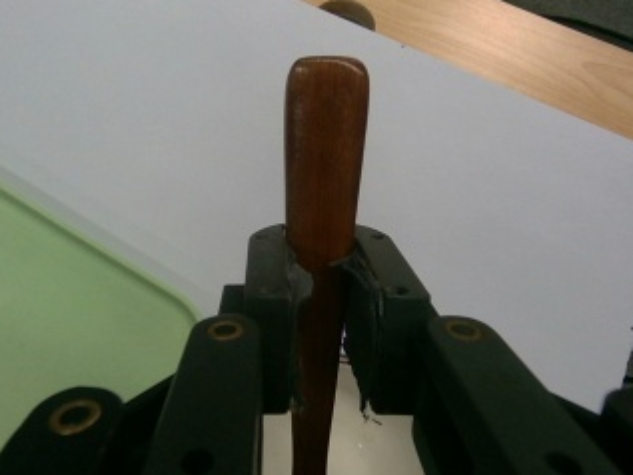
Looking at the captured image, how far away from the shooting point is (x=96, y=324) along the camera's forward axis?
0.230 meters

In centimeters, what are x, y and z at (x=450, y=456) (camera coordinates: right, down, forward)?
(2.0, 3.2, 6.6)

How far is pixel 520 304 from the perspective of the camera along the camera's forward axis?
0.872 ft

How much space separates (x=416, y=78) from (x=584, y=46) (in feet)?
0.513

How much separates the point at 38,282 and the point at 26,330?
0.027 m

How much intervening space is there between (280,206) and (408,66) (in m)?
0.139

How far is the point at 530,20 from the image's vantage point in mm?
363

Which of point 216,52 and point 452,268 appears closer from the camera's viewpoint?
point 452,268

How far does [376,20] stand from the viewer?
1.137 ft

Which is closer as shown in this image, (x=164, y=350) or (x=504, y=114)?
(x=164, y=350)

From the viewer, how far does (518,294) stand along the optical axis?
0.877ft

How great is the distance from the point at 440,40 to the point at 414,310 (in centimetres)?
32.7

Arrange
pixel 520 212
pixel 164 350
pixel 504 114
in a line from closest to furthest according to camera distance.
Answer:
1. pixel 164 350
2. pixel 520 212
3. pixel 504 114

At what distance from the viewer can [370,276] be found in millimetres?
85

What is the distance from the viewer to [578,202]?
290 mm

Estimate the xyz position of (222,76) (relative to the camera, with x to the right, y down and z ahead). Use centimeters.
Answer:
(-6.4, -11.0, 29.1)

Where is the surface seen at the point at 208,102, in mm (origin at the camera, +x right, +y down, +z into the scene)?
(-72, -90, 284)

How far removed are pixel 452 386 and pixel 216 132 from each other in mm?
247

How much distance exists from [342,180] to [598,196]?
27.0 centimetres

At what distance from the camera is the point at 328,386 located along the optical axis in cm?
10.9

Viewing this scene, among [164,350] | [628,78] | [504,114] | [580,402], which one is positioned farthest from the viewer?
[628,78]

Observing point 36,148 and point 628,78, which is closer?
point 36,148

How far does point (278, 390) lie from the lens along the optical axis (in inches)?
3.07
